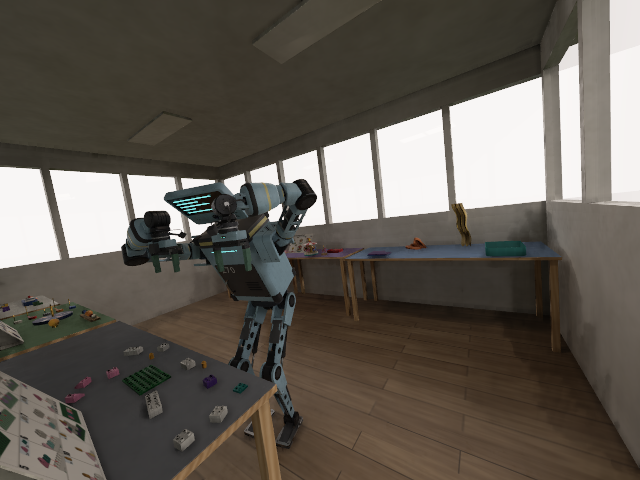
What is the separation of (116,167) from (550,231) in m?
5.300

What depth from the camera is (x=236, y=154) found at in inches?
163.91

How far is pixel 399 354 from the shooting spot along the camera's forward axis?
2021mm

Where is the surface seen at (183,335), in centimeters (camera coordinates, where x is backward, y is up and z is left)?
(-295.5, -118.3, 169.1)

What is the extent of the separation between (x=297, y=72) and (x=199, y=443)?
245.5 centimetres

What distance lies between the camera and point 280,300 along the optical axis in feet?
4.314

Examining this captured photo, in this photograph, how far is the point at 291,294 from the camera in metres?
1.473

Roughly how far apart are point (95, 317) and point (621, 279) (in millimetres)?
2922

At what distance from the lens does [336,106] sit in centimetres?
281.4

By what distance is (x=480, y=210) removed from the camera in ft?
8.260

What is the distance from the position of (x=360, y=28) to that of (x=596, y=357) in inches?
99.59

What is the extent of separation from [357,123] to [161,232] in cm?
285.5

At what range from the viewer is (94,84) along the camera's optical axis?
1893mm

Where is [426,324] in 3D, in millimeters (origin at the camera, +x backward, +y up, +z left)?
(-2466, -873, -1101)

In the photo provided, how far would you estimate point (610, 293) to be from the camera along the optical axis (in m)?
1.166

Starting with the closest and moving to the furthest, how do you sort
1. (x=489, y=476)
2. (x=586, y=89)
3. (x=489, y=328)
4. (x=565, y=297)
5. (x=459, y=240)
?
(x=489, y=476), (x=586, y=89), (x=565, y=297), (x=489, y=328), (x=459, y=240)

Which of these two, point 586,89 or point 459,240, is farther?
point 459,240

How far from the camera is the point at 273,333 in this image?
1.352 m

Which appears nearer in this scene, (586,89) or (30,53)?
(586,89)

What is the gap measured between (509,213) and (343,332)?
6.788 ft

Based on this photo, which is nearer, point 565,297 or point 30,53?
point 30,53

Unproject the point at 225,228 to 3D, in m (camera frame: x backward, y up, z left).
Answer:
(-0.760, 0.037, 0.301)

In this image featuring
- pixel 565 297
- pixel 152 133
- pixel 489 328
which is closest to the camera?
pixel 565 297
